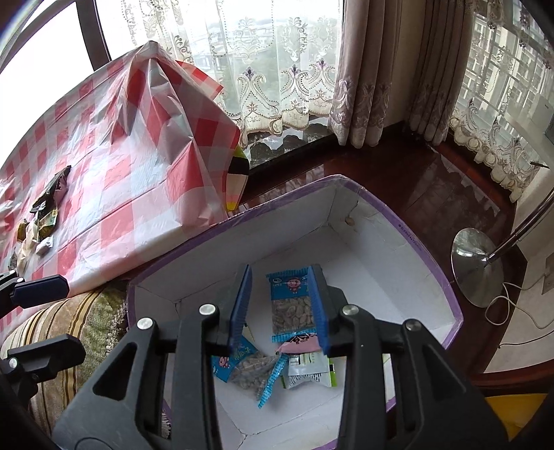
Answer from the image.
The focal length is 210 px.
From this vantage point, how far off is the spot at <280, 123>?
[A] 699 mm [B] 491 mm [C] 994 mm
[C]
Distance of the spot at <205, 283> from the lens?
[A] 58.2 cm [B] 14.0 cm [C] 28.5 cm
[C]
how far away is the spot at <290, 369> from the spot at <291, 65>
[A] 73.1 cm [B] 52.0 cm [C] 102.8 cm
[C]
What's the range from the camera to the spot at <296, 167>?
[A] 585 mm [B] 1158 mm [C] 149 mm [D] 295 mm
[B]
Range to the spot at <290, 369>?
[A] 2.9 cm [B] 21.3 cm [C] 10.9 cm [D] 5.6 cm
[B]
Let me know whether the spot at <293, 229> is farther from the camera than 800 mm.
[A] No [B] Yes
[A]
